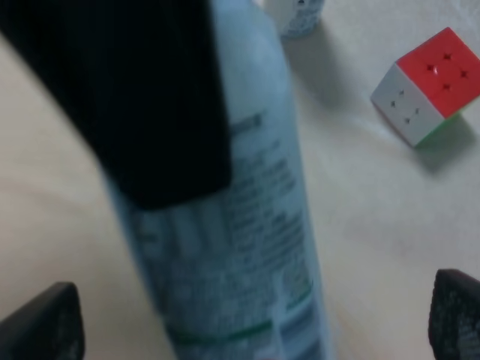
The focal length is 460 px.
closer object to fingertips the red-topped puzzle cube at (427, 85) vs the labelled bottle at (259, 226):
The labelled bottle
